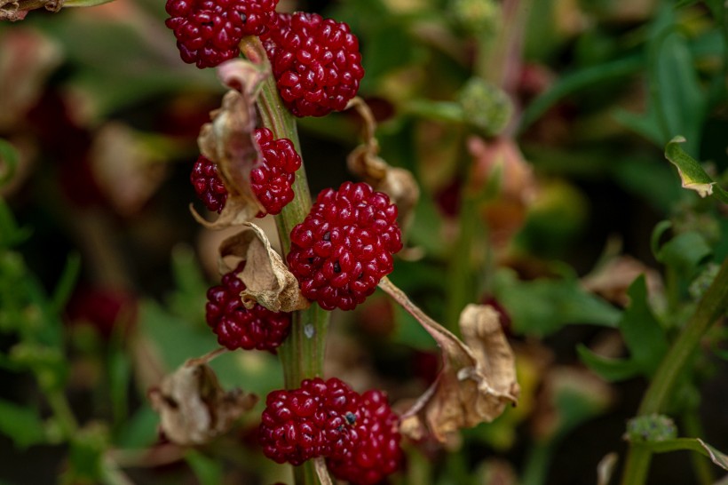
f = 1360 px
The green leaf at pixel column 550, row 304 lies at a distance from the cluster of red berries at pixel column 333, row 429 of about 7.1cm.
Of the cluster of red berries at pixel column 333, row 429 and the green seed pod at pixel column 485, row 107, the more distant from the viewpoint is the green seed pod.
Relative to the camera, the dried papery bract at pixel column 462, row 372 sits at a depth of 16.8cm.
